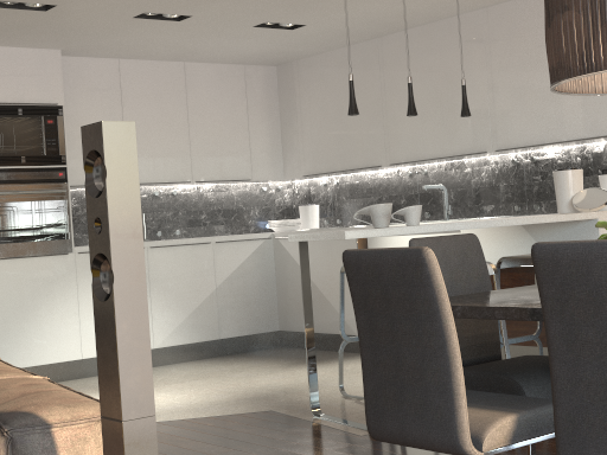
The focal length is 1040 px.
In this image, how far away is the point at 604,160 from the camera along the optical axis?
23.1 ft

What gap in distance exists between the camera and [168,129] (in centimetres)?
874

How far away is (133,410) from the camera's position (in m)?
2.03

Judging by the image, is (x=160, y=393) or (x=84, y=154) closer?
(x=84, y=154)

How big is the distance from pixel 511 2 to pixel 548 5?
420 cm

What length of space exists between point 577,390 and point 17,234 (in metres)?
5.94

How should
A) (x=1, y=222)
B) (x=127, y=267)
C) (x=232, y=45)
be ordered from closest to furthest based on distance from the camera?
(x=127, y=267)
(x=1, y=222)
(x=232, y=45)

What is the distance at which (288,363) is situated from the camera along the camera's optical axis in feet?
26.2

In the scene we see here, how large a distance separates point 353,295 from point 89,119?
18.8 ft

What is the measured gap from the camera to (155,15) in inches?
278

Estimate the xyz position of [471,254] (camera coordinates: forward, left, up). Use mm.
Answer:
(4059, -654, -104)

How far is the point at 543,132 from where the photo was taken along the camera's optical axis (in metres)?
7.03

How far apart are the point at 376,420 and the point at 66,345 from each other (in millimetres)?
5264

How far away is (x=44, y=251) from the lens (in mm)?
7772

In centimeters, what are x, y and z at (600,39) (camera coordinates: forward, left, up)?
(291, -84, 53)

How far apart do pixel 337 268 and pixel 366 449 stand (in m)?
3.64

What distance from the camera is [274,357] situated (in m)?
8.41

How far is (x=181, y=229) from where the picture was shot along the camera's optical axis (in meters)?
9.16

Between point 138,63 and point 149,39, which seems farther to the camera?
point 138,63

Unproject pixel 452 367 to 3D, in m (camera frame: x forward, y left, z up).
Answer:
(2.73, -0.39, -0.37)

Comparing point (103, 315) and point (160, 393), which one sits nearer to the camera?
point (103, 315)

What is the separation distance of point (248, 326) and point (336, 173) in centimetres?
150

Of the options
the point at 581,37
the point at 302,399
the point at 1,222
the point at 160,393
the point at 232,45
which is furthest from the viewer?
the point at 232,45
